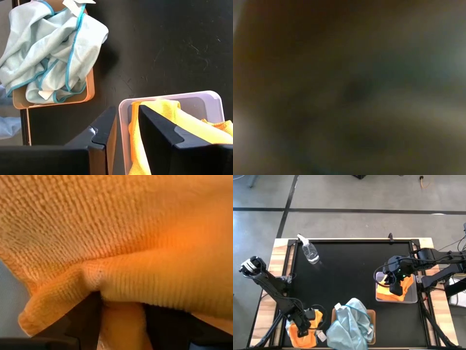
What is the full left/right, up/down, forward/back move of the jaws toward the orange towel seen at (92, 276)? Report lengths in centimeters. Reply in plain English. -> In the tool frame, the orange towel seen at (92, 276) is offset from the fingertips by 1.7 cm left, 2.0 cm up and 1.4 cm back.
